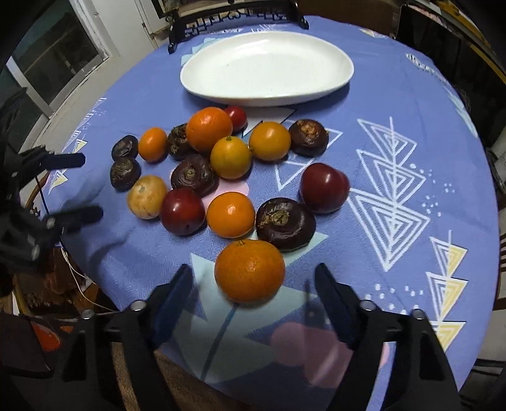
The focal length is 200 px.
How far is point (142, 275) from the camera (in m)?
0.153
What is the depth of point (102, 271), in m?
0.158
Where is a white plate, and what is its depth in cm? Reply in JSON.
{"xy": [264, 69], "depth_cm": 23.6}
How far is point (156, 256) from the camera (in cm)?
15.9
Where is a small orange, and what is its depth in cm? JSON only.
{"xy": [248, 267], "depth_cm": 11.1}
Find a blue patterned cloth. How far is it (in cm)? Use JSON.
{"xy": [413, 236], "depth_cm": 13.6}
